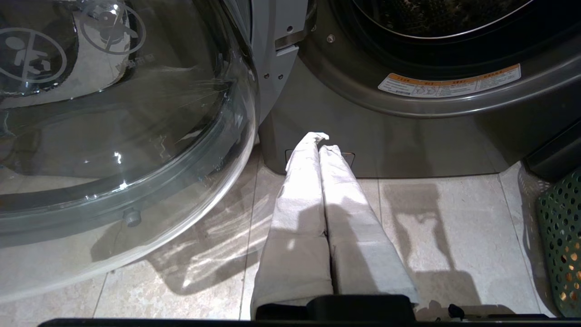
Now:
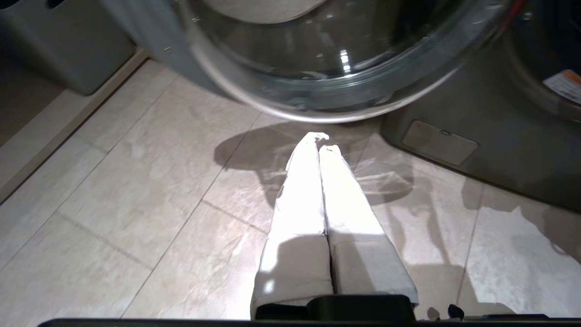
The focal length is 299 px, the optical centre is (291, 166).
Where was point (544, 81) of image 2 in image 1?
[379, 87]
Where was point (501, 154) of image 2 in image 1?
[377, 154]
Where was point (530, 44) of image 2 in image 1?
[347, 60]
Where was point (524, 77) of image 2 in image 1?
[358, 89]
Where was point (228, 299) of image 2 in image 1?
out of view
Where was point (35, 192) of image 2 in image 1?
out of view
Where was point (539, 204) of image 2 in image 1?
[429, 180]
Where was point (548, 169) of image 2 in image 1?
[420, 153]
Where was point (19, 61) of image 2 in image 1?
out of view
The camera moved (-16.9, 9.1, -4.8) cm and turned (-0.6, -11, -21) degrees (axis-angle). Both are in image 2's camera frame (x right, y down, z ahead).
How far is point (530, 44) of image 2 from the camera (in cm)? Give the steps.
Match in image 1: (347, 60)
Lens distortion: small
Corrected for the turn = (347, 60) rotated by (0.6, 11, 21) degrees = (447, 89)
Shift in x = 447 − 530 = -83 px
Pixels from centre = 447 − 291 = 156 px
Depth = (focal length × move right − pixels from centre × move ahead) / shift = (299 × (-16.9) − 156 × (-4.8)) / (-83) = (-5053.1 − (-748.8)) / (-83) = -4304.3 / (-83) = 51.9 cm
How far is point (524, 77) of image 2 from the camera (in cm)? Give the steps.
Match in image 1: (358, 89)
Lens distortion: small
Corrected for the turn = (358, 89) rotated by (0.6, 11, 21) degrees = (447, 122)
Shift in x = 447 − 524 = -77 px
Pixels from centre = 447 − 291 = 156 px
Depth = (focal length × move right − pixels from centre × move ahead) / shift = (299 × (-16.9) − 156 × (-4.8)) / (-77) = (-5053.1 − (-748.8)) / (-77) = -4304.3 / (-77) = 55.9 cm
